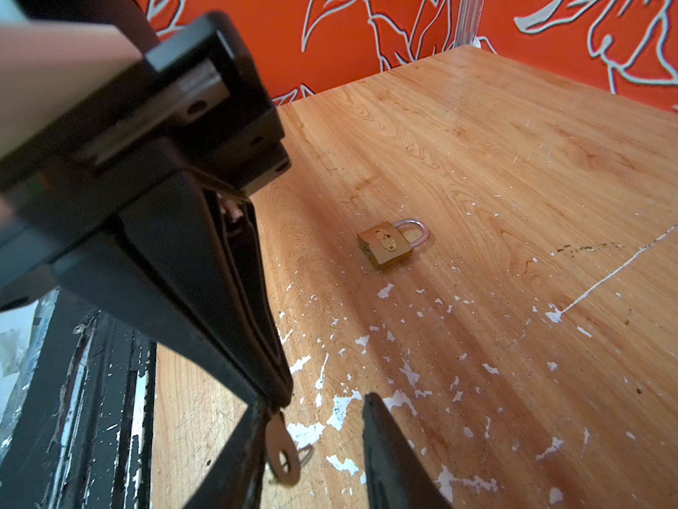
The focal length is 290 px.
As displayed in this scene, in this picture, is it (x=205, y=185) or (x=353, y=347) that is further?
(x=353, y=347)

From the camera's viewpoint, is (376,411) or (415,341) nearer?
(376,411)

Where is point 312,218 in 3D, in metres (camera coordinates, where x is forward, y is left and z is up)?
(0.366, 0.036, 0.044)

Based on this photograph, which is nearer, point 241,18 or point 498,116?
point 498,116

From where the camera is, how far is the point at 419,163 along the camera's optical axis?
41.7 cm

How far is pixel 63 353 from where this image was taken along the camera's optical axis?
27.0 centimetres

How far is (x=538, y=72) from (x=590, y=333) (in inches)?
20.23

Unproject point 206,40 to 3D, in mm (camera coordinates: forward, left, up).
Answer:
(67, 33, 50)

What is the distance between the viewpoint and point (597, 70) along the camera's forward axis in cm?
51.1

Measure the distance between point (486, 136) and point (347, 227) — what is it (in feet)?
0.874

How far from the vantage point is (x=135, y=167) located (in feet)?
0.219

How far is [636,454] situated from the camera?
203 millimetres

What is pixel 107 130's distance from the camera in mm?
69

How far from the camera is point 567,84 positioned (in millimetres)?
516

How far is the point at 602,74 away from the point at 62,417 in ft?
2.765

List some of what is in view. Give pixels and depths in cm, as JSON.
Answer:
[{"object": "padlock", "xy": [390, 244], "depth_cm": 30.7}]

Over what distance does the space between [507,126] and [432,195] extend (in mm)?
197

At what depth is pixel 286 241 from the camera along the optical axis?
345 millimetres
